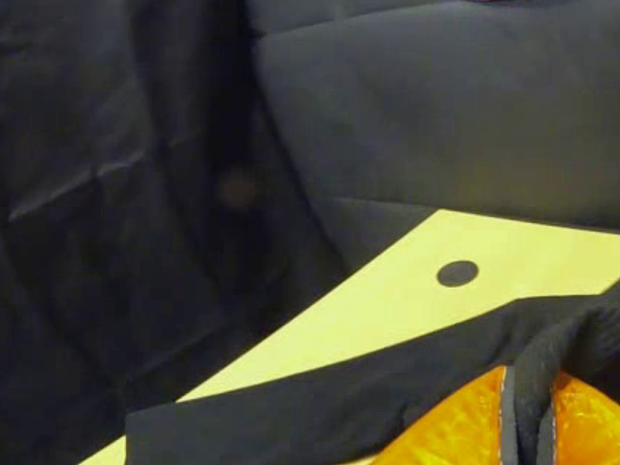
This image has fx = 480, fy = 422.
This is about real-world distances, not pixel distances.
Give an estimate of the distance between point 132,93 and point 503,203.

About 69.5 cm.

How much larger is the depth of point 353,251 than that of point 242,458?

About 71.5 cm.

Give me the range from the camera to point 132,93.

About 82.8 cm.

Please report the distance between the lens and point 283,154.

About 107.6 cm.

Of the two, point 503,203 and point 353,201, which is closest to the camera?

Point 503,203.

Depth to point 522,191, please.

About 64.6 cm.

